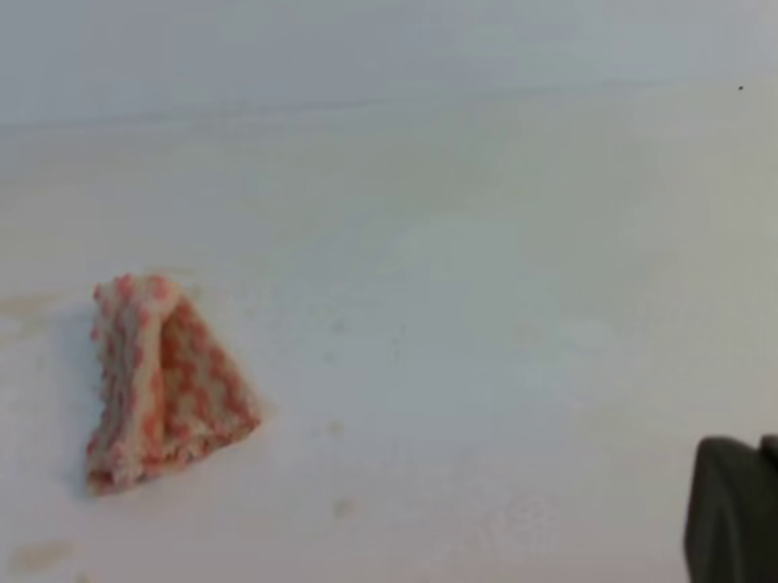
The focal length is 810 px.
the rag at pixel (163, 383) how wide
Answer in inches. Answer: 2.6 inches
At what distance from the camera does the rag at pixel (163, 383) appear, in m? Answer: 0.351 meters
